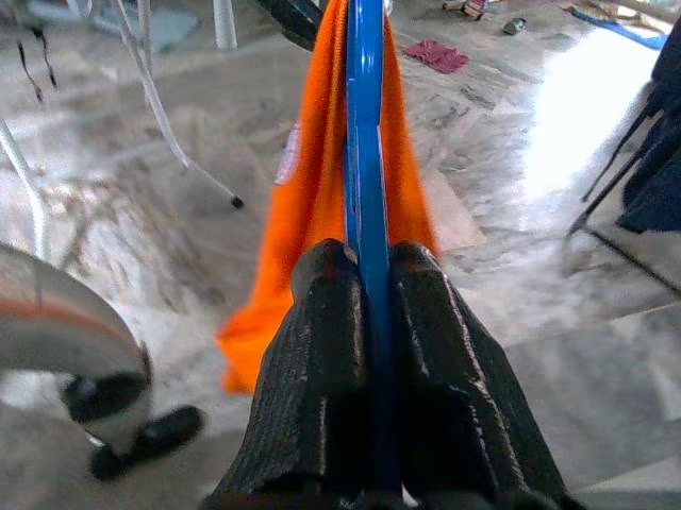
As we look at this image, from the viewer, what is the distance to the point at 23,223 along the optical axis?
1064mm

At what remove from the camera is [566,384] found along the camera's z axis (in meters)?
0.907

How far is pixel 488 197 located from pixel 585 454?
69.7 centimetres

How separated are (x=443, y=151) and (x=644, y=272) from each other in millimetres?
652

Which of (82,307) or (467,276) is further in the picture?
(467,276)

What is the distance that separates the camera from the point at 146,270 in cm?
97.9

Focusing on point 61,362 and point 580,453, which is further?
point 580,453

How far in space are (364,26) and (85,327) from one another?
0.436m

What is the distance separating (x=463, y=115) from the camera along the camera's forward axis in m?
1.531

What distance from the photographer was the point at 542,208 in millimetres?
1255

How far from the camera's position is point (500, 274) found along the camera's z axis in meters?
1.070

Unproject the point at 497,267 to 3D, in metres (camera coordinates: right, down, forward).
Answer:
(0.398, 0.046, 1.087)

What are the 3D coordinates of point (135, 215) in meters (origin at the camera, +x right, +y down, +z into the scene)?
(-0.516, -0.086, 1.084)

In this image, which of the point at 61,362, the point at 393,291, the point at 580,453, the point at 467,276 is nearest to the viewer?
the point at 393,291

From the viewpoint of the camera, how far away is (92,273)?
96.7cm

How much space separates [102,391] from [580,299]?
103.1 cm

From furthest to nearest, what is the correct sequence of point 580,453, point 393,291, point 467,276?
point 467,276 > point 580,453 > point 393,291

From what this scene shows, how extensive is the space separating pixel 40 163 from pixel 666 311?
1700 millimetres

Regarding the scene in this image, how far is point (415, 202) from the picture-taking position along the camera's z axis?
123 mm

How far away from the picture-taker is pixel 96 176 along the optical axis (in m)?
1.173

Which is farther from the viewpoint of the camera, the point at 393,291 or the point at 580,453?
the point at 580,453

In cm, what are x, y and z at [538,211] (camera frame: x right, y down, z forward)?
(57.5, -10.8, 124.3)

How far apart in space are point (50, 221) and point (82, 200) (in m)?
0.092
